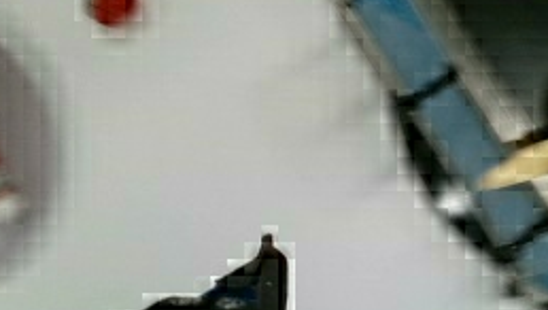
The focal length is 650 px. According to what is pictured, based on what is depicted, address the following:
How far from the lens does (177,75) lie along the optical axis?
0.584 metres

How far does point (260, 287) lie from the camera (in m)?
0.131

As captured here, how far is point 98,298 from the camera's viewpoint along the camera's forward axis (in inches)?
22.82

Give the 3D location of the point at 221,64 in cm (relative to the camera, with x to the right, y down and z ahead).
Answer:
(-4.6, -8.0, 58.0)

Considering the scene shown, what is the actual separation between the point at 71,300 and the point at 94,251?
46mm

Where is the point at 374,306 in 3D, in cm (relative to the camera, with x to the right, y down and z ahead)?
(8.7, 13.0, 55.9)

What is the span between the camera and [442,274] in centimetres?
55.3

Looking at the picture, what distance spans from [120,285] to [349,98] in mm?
257

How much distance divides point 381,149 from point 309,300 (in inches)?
5.68

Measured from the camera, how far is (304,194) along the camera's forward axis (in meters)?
0.566

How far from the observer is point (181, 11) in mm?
585

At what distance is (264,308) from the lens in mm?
123

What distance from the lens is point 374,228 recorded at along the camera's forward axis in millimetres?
559

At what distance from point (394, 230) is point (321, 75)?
0.486 ft

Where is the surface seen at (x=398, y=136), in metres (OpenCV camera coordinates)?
(0.107, -0.016, 0.558)

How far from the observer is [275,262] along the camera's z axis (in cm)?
14.7

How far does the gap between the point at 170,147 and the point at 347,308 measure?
208 millimetres

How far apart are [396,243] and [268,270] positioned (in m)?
0.432
